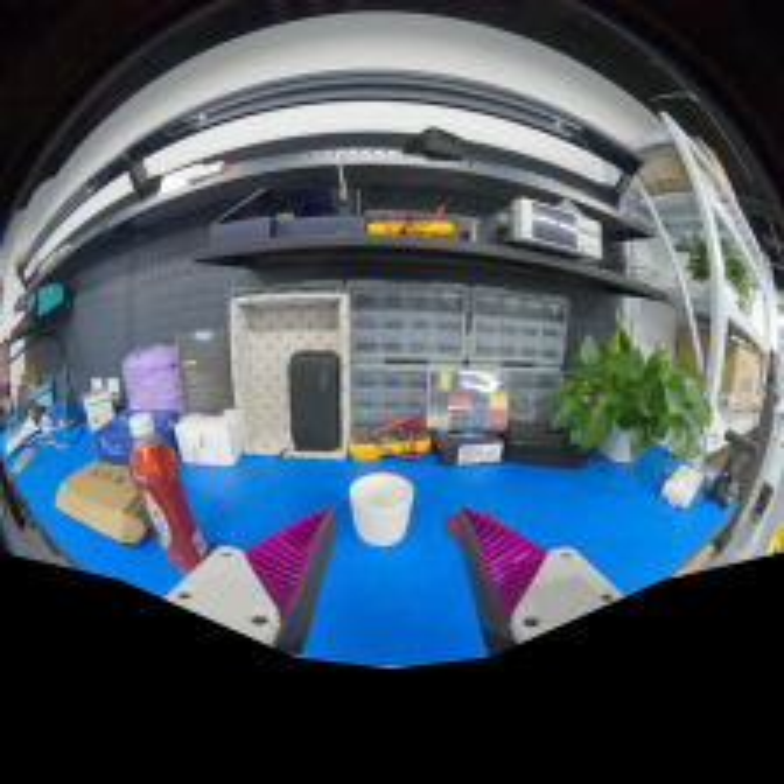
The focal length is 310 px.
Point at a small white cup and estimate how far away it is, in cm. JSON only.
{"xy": [386, 491], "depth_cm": 43.8}
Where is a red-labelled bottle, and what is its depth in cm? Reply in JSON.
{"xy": [152, 467], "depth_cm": 24.2}
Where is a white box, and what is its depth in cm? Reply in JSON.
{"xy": [201, 439], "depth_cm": 55.9}
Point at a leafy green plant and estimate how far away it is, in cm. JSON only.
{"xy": [652, 397], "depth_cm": 43.5}
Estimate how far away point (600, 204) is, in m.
0.539
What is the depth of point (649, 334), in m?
0.818
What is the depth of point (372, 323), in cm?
67.8
